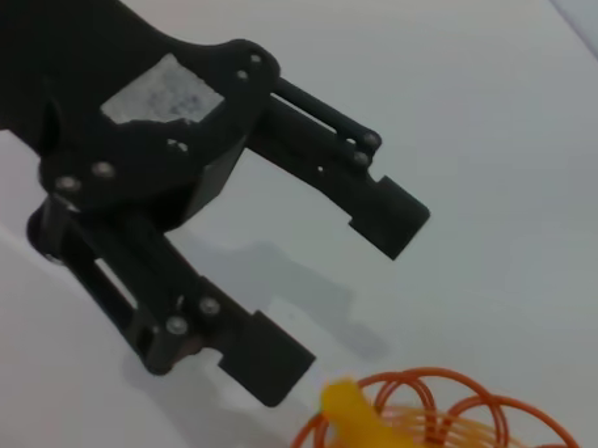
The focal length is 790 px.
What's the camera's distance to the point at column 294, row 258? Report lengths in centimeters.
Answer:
36.4 centimetres
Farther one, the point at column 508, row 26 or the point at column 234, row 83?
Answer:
the point at column 508, row 26
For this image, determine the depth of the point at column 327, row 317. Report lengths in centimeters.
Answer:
34.3 centimetres
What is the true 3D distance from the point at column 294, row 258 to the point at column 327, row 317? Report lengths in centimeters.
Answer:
3.5 centimetres
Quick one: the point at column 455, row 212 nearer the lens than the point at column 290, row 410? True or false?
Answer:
false
